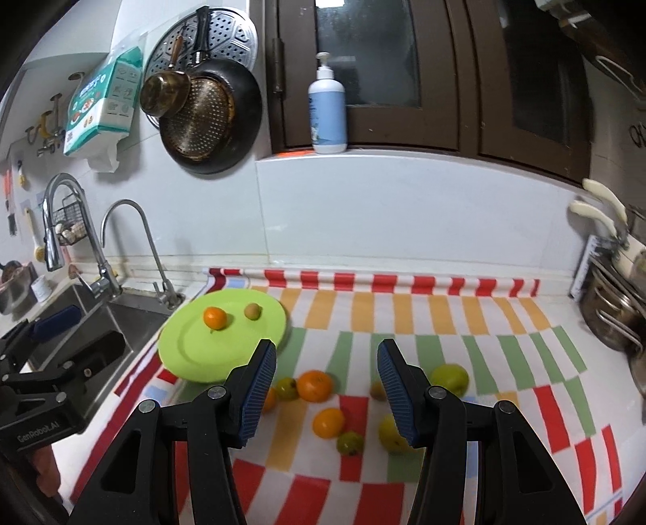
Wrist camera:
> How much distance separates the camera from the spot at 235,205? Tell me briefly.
Roughly 442 mm.
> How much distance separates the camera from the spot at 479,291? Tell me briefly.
Roughly 421 mm.
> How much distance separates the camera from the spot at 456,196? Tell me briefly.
Roughly 368 mm.
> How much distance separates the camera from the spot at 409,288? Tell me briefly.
Roughly 448 mm.
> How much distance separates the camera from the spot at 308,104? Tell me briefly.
Roughly 383 mm.
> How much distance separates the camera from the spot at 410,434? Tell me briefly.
Roughly 66 mm.
